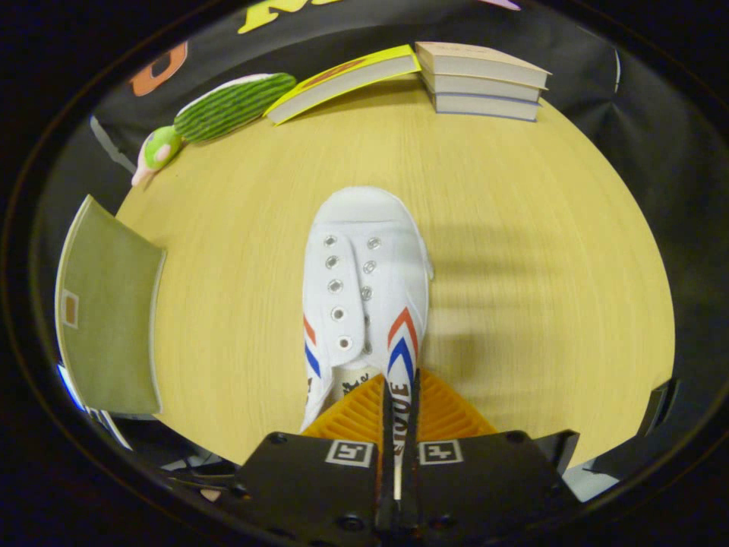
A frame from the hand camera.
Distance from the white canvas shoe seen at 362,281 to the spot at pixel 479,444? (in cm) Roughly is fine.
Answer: around 12 centimetres
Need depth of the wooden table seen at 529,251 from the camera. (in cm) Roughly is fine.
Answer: around 17 centimetres
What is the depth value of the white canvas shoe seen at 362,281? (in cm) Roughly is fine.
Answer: around 15 centimetres
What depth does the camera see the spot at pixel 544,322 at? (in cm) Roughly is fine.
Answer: around 14 centimetres
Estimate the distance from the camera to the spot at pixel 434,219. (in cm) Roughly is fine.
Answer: around 20 centimetres
